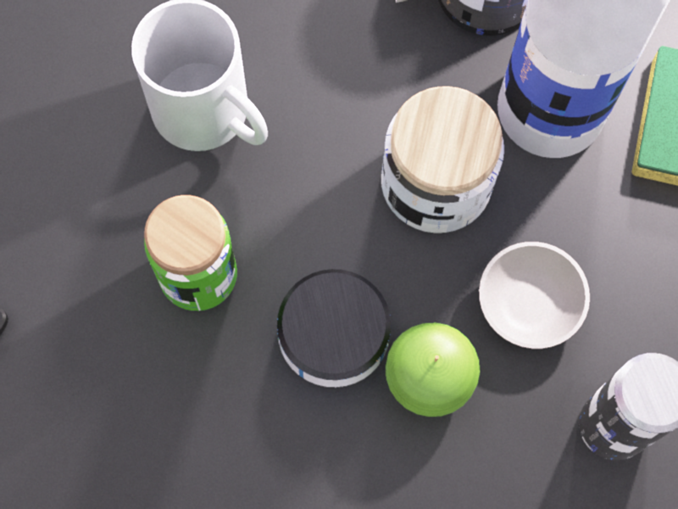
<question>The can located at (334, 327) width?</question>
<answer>8.4 centimeters</answer>
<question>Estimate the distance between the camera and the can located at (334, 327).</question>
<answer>96.2 centimeters</answer>
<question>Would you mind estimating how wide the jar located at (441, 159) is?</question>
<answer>8.5 centimeters</answer>
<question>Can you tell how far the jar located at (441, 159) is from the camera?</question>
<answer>93.7 centimeters</answer>
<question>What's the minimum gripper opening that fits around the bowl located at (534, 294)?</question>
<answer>8.2 centimeters</answer>
